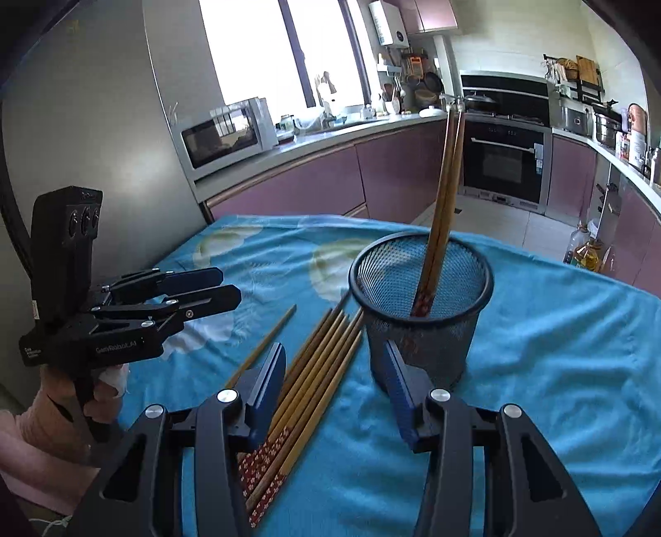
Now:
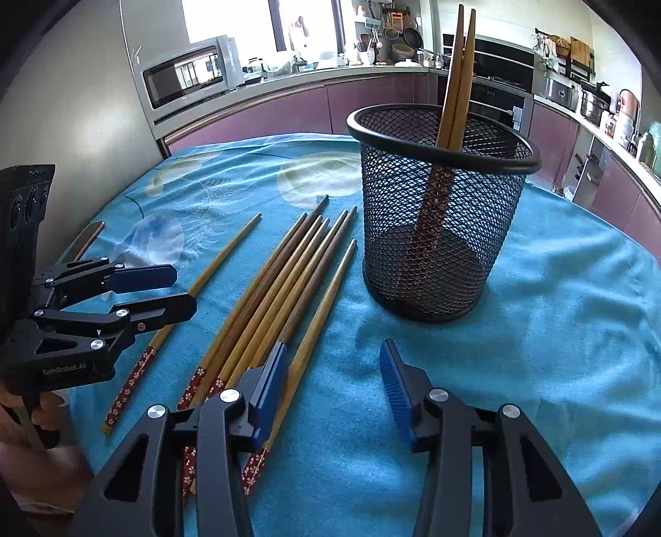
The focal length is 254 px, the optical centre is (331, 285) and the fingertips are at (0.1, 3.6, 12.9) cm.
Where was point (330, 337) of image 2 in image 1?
[340, 409]
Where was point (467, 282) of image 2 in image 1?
[448, 366]
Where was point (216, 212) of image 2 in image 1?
[259, 297]
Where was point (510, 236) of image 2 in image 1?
[497, 321]
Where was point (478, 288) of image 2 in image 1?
[457, 372]
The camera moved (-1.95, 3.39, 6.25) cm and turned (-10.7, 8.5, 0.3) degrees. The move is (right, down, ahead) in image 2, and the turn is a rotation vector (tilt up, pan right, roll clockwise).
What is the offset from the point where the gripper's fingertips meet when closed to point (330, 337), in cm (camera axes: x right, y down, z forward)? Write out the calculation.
Same point in image 1: (340, 409)
Lens distortion: too large to triangulate
Depth ≈ 13.7 cm
Right of the camera = (x - centre x) × depth / focal length = (330 - 331) × 13.7 / 254 = -0.1 cm
Down from the camera = (y - centre y) × depth / focal length = (337 - 285) × 13.7 / 254 = 2.8 cm
From the fingertips = (right, down, depth) - fingertips = (-0.1, 2.8, 13.7) - (0.1, 3.6, 12.9) = (-0.2, -0.8, 0.8) cm
Would the fingertips close on that exact spot? maybe
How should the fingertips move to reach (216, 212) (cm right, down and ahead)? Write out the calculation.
Same point in image 1: (259, 297)
Lens distortion: too large to triangulate
Depth ≈ 23.7 cm
Right of the camera ≈ -12.0 cm
Down from the camera ≈ -7.6 cm
From the fingertips = (right, down, depth) - fingertips = (-12.0, -7.6, 23.7) - (0.1, 3.6, 12.9) = (-12.1, -11.2, 10.8) cm
Would the fingertips close on that exact spot? no
